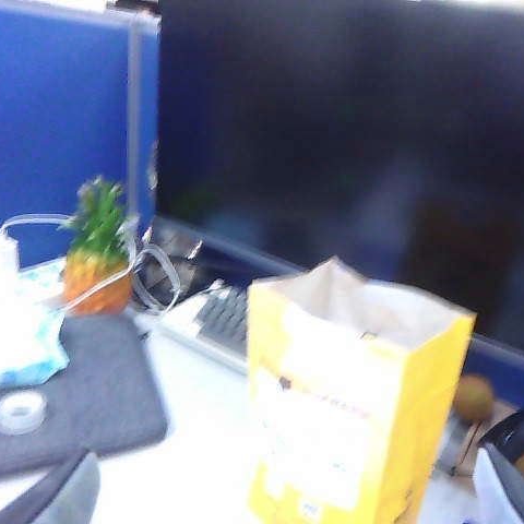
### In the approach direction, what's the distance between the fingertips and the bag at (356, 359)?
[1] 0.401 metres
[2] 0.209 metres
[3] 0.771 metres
[2] 0.209 metres

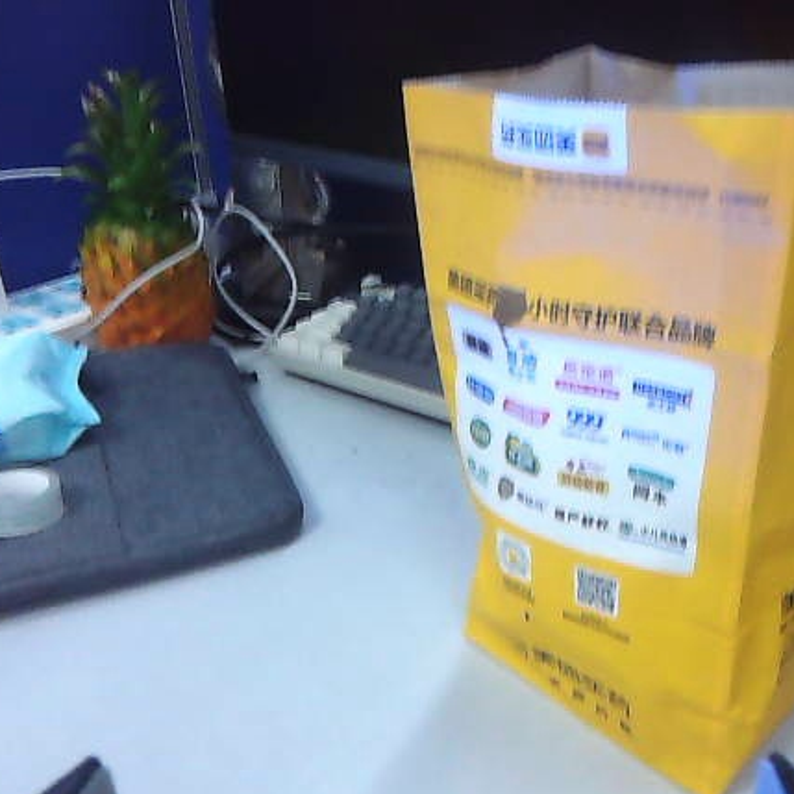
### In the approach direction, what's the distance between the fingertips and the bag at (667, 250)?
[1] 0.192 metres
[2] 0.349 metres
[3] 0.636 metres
[1] 0.192 metres

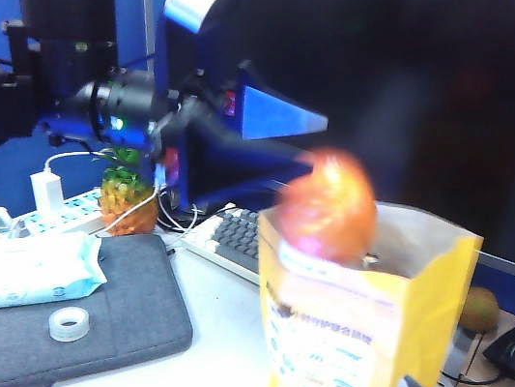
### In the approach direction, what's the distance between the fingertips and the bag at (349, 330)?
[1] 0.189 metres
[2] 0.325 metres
[1] 0.189 metres

